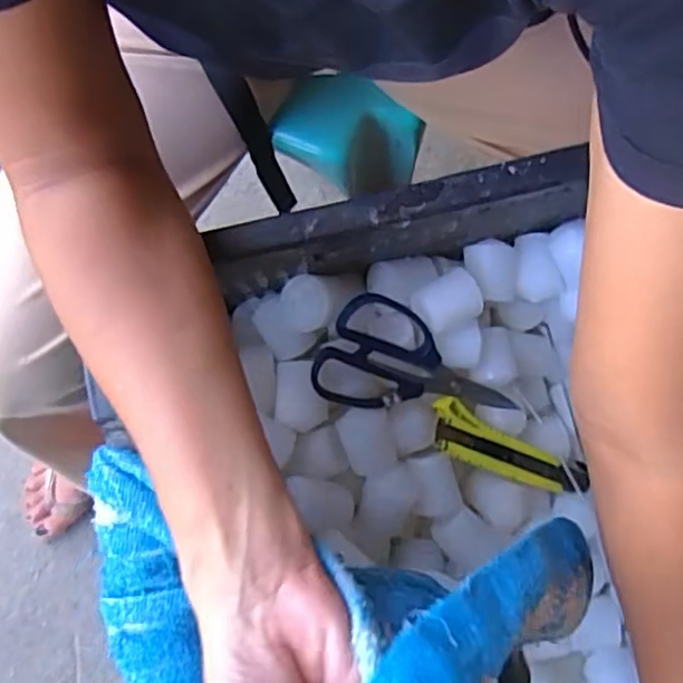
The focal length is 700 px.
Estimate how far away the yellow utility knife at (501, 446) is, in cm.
53.6
